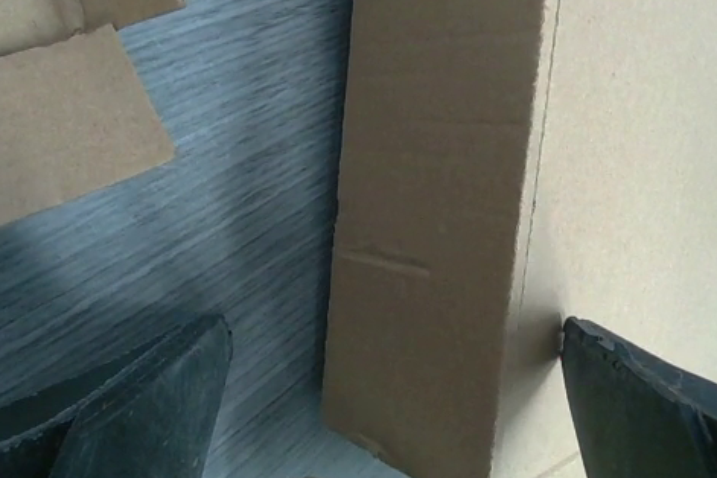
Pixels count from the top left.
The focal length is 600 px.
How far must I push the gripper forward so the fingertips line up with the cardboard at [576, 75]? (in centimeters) The cardboard at [576, 75] is 3.6 centimeters ahead.
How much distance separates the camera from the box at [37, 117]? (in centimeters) The depth is 9.7 centimeters.
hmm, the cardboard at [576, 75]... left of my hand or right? My answer: right.
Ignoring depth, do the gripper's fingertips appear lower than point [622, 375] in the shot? No.
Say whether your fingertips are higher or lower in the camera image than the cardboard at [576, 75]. In the camera image, the fingertips appear lower than the cardboard at [576, 75].
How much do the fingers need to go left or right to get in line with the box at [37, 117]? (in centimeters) That's 5.7 centimeters left.
